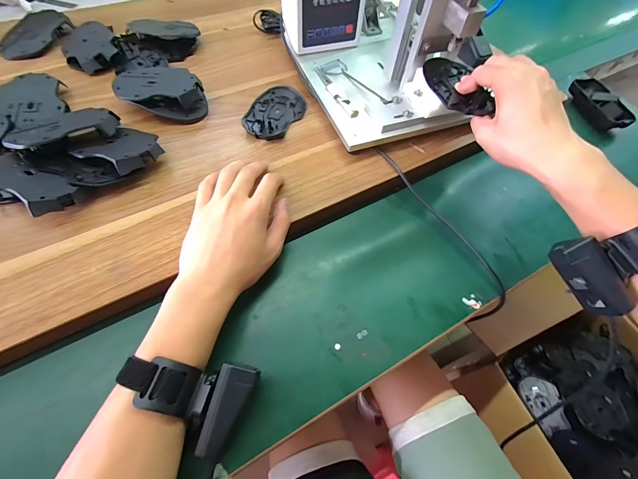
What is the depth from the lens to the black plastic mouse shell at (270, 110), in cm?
43.1
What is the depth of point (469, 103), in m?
0.358
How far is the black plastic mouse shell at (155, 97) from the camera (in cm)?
41.8
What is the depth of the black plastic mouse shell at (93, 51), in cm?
46.0
